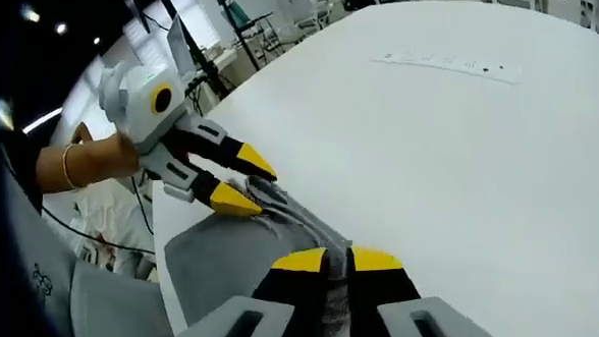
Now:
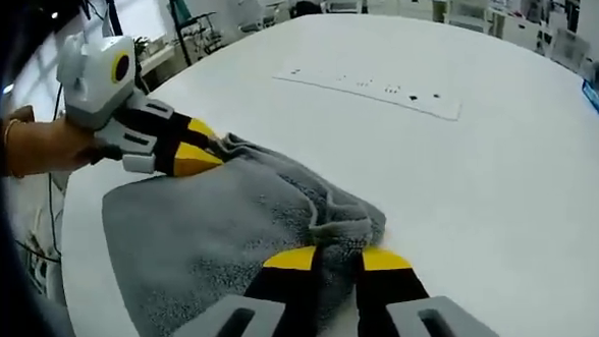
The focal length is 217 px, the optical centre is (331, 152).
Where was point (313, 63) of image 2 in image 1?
[399, 48]
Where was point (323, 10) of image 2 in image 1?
[376, 0]
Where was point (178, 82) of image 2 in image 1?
[268, 74]
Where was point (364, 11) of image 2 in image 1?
out of view
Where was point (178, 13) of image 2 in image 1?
[235, 18]
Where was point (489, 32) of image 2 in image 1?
[535, 5]
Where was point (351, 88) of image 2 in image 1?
[438, 64]
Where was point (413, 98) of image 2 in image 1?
[484, 69]
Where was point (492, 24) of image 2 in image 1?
out of view
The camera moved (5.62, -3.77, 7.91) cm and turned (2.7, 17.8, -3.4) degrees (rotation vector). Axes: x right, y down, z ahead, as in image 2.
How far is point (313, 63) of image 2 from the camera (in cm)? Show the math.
In image 1: (399, 48)
Lens distortion: too large to triangulate
Depth: about 36.9 cm
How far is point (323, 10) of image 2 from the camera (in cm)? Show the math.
In image 1: (376, 0)
Lens distortion: too large to triangulate
Depth: about 207.2 cm
